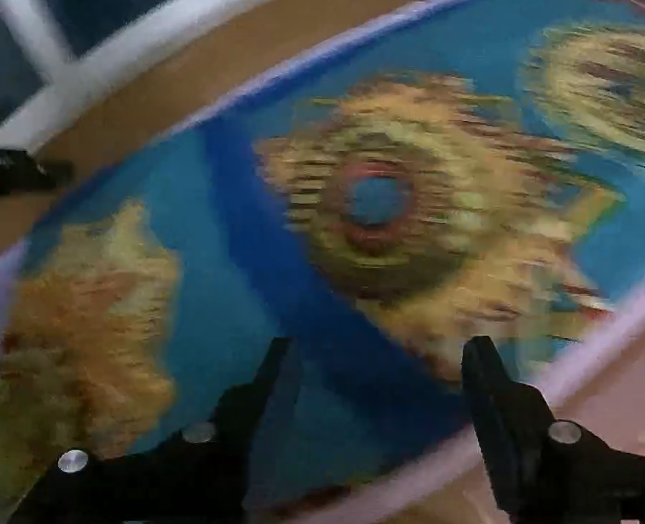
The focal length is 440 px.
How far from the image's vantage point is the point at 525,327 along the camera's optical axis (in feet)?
0.546

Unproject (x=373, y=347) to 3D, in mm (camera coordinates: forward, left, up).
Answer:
(188, -22, -37)

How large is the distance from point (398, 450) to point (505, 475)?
91 mm

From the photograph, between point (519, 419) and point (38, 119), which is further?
point (38, 119)

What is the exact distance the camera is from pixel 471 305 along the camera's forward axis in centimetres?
18.2

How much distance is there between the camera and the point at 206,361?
0.213 metres

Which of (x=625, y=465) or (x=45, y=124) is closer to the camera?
(x=625, y=465)

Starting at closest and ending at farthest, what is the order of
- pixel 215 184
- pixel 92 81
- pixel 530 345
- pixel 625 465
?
pixel 625 465 < pixel 530 345 < pixel 215 184 < pixel 92 81

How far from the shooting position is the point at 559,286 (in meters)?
0.171

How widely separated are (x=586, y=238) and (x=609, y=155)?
6.5cm

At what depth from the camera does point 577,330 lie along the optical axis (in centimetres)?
15.7

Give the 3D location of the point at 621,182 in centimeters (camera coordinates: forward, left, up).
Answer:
(18.8, -15.3, 3.9)

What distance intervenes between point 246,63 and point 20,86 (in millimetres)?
336

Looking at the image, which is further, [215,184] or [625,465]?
[215,184]

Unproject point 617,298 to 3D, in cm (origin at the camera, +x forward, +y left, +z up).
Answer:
(15.8, -12.4, -1.7)

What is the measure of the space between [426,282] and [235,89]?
1.159ft

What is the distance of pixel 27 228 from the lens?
0.446 metres

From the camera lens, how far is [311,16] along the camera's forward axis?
0.436 metres

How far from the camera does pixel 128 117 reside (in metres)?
0.434

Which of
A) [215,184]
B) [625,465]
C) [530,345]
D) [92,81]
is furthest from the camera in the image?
[92,81]

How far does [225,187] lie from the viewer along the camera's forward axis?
0.996 feet

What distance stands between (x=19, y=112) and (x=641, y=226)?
68.3 centimetres

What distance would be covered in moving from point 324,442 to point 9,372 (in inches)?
9.05
